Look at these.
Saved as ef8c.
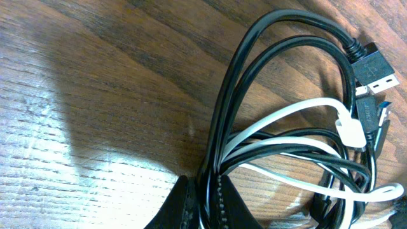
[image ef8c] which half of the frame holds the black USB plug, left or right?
Right
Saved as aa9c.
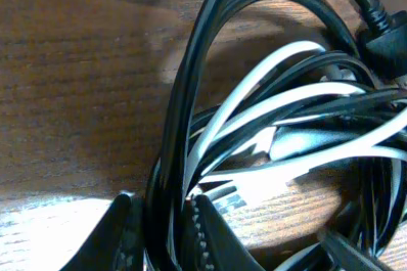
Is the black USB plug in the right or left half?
Right
